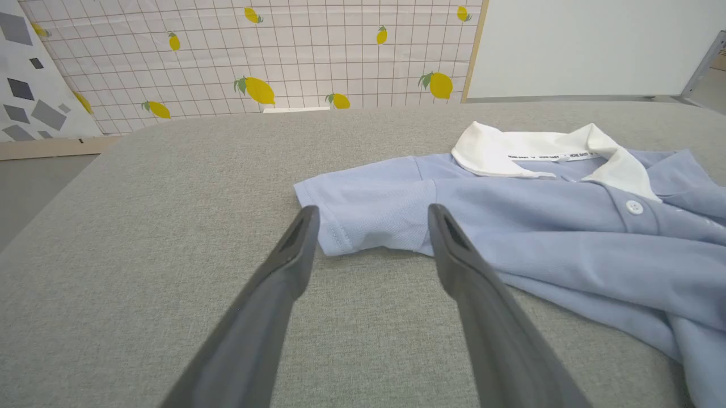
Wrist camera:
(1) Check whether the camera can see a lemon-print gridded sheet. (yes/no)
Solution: yes
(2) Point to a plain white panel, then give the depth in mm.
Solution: (584, 45), 1028 millimeters
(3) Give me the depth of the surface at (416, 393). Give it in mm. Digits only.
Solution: 158
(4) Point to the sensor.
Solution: sensor not visible
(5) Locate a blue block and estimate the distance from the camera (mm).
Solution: blue block not found
